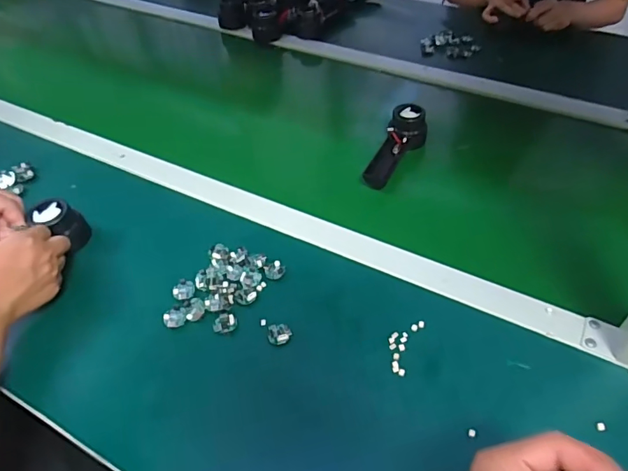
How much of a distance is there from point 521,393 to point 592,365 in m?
0.079

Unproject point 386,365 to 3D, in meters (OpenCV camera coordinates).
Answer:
(0.072, 0.129, 0.471)

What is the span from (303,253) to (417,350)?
17.6 centimetres

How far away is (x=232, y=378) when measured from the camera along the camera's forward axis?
1.566ft

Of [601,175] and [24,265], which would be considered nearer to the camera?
[24,265]

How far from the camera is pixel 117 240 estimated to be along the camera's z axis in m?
0.611

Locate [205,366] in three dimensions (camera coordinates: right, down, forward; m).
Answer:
(-0.109, 0.133, 0.493)

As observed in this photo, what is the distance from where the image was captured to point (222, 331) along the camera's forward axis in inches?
19.81

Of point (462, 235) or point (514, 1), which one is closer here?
point (514, 1)

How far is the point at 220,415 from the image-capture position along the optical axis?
45.5 cm

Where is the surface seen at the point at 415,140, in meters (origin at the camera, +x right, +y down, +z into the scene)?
(0.152, -0.141, 0.695)

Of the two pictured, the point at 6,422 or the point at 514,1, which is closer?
the point at 6,422

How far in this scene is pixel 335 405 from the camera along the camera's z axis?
0.450m

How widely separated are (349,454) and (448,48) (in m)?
0.770

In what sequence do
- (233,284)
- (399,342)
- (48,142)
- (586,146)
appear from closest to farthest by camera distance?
(399,342), (233,284), (48,142), (586,146)

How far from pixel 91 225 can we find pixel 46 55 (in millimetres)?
1261

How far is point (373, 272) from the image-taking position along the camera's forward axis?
0.551m

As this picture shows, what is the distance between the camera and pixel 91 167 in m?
0.714

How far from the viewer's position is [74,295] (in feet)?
1.861

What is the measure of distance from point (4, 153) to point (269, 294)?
0.503 m

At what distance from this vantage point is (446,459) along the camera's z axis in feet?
1.337

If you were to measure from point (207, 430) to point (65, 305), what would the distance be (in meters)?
0.237

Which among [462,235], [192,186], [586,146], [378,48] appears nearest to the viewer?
[192,186]
